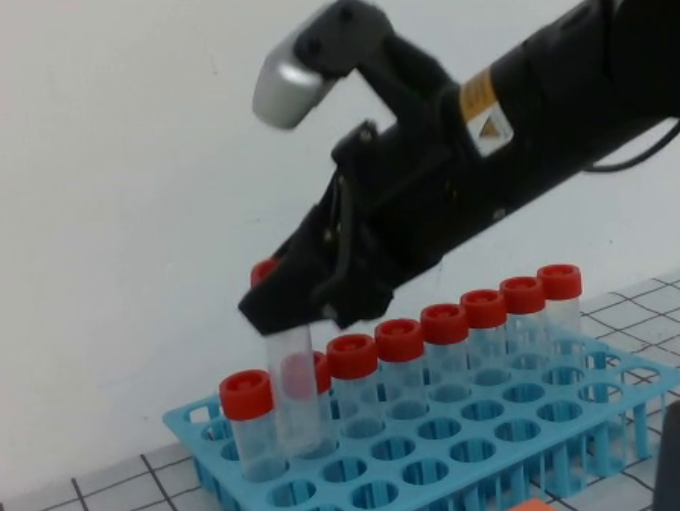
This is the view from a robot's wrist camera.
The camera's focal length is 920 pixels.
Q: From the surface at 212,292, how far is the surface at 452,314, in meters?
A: 0.200 meters.
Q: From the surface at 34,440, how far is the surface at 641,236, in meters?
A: 0.577 meters.
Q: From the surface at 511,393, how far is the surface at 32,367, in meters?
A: 0.325 meters.
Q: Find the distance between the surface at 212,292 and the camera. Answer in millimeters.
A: 698 millimeters.
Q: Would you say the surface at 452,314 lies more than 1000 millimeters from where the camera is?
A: No.
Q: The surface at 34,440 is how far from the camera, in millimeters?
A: 658 millimeters.
